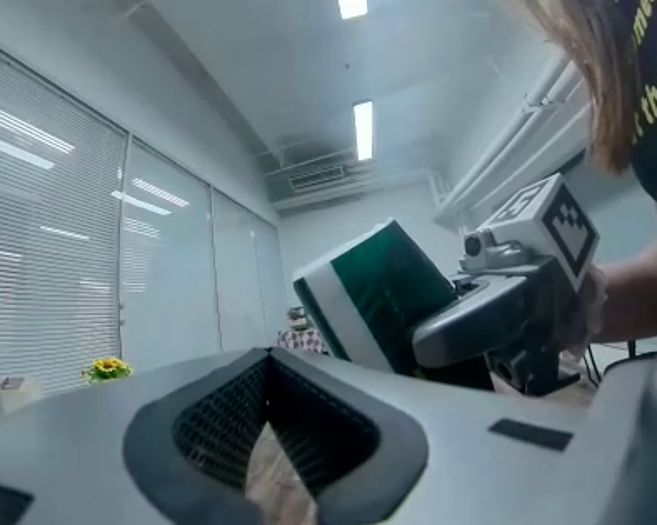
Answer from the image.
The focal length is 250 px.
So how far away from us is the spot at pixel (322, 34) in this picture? about 1.89 meters
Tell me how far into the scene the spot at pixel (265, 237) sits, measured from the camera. about 3.92 meters
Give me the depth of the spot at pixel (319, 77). about 2.46 meters
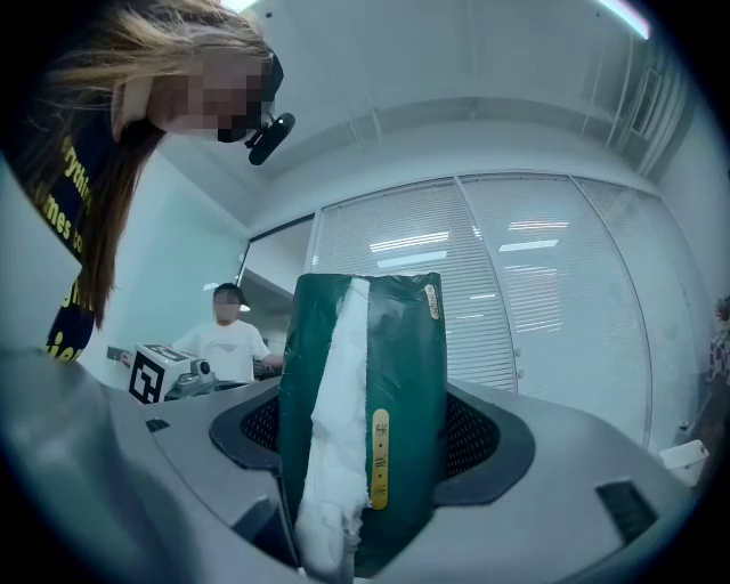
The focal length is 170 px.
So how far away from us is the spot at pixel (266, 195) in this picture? about 1.85 meters
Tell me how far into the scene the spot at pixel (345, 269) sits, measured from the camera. about 1.08 meters
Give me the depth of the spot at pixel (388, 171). about 1.28 meters
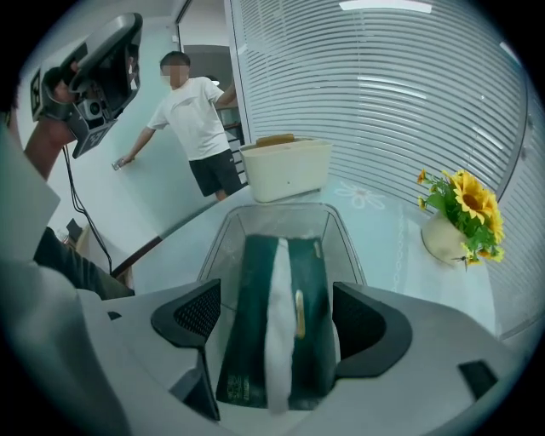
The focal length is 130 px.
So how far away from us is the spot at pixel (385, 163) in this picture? about 0.35 meters
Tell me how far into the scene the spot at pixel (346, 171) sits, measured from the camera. about 0.47 meters
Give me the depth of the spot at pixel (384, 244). about 0.23 meters
